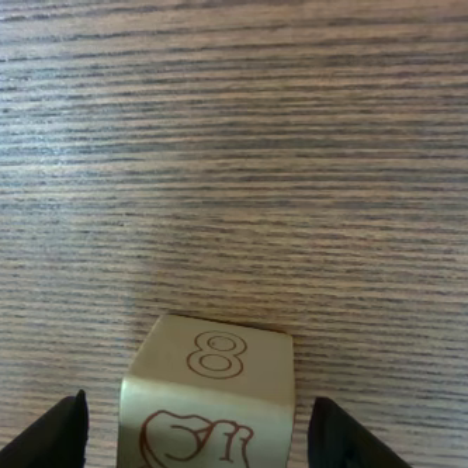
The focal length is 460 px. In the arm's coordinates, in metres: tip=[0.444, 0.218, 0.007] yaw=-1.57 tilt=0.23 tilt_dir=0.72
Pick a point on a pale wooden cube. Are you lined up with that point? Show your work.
Pale wooden cube: pixel (205, 420)
Where the gripper would land: (196, 419)
Offset right in the image ≈ 0.004 m
Offset up in the image ≈ 0.011 m
Image right, in the arm's axes = (cos(yaw), sin(yaw)) = (cos(-1.57), sin(-1.57)) = (0.001, -1.000)
Image up, in the arm's axes = (-sin(yaw), cos(yaw)) = (1.000, 0.001)
Move = offset right · image right + offset up · image up = 0.004 · (0.001, -1.000) + 0.011 · (1.000, 0.001) = (0.011, -0.004) m
Target = tip + move = (0.444, 0.218) + (0.011, -0.004) = (0.455, 0.214) m
Length of the move = √(0.011² + (-0.004)²) = 0.012 m
Lined up (within 0.02 m)? 0.012 < 0.02, so yes
